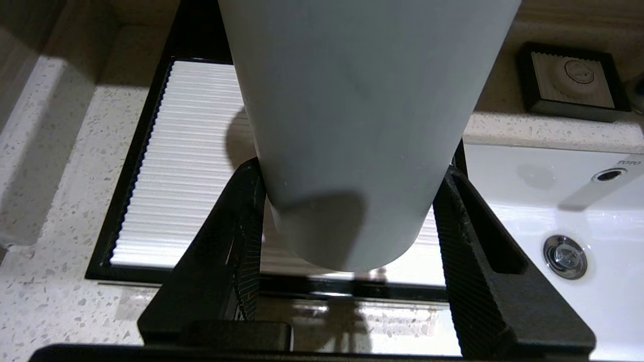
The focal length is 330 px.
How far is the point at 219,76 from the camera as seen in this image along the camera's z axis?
0.236m

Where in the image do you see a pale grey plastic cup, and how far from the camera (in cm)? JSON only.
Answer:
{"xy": [362, 125], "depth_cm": 7.9}

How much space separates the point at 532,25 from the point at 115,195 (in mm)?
403

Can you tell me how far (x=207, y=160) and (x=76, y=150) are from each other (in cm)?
15.0

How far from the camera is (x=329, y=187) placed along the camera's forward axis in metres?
0.098

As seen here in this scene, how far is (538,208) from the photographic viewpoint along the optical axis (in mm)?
447

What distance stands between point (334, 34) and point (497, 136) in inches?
12.17

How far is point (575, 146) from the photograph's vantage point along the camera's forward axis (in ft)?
1.056

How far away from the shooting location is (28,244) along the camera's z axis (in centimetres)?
23.6

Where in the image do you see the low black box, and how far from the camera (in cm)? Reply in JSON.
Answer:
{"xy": [569, 107], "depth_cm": 31.1}

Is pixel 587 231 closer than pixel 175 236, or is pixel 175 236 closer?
pixel 175 236

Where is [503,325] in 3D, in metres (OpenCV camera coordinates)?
(0.043, 0.033, 0.077)

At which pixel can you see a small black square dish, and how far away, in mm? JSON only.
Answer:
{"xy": [573, 80], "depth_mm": 327}

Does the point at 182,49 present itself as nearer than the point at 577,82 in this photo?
Yes

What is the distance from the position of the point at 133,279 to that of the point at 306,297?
0.306 ft

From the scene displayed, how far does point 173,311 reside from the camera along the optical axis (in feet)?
0.257

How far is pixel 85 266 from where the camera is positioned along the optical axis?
0.236 m

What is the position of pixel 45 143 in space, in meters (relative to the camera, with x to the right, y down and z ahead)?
(-0.209, -0.033, 0.245)

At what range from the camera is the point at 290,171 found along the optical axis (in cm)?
10.0

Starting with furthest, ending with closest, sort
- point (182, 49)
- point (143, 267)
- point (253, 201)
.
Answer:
point (182, 49) > point (143, 267) > point (253, 201)
